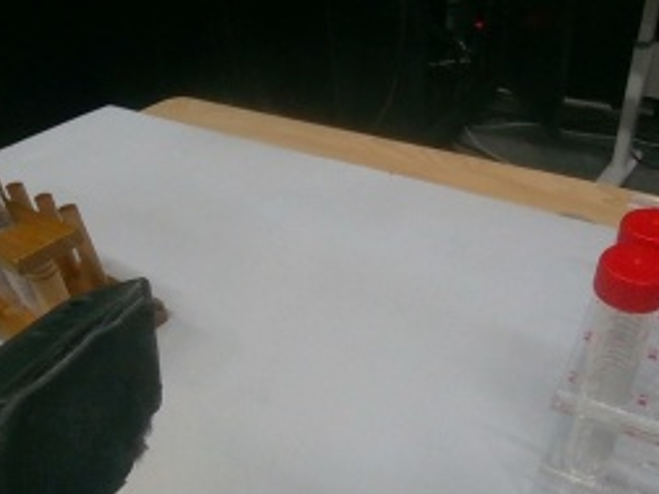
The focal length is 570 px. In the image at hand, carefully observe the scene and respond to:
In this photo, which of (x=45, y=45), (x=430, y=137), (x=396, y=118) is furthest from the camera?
(x=430, y=137)

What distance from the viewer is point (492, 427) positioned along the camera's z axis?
26.5 cm

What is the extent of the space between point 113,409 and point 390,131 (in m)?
1.675

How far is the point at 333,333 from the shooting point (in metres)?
0.334

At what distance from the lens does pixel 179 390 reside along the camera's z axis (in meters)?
0.311

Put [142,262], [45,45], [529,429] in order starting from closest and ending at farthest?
[529,429] → [142,262] → [45,45]

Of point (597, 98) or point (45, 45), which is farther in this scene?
point (597, 98)

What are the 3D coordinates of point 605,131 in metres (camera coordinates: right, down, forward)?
(0.964, -0.402, 1.922)

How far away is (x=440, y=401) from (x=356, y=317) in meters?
0.081

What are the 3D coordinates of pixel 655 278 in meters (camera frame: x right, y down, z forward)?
(0.091, 0.009, 0.152)

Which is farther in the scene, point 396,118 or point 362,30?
point 396,118

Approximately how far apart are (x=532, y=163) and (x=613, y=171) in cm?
25.7

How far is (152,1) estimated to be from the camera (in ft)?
4.967

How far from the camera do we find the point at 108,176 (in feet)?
1.789

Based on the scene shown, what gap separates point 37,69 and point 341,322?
1249 mm

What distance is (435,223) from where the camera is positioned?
16.48 inches

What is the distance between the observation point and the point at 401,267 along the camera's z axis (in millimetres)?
379

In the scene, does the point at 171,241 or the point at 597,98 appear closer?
the point at 171,241

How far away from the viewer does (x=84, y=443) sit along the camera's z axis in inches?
2.72

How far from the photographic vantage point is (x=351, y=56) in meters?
1.593

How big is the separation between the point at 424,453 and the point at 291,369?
0.090m

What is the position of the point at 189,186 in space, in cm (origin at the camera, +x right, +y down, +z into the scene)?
(-12.0, -5.2, 50.9)

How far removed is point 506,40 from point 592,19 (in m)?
0.299
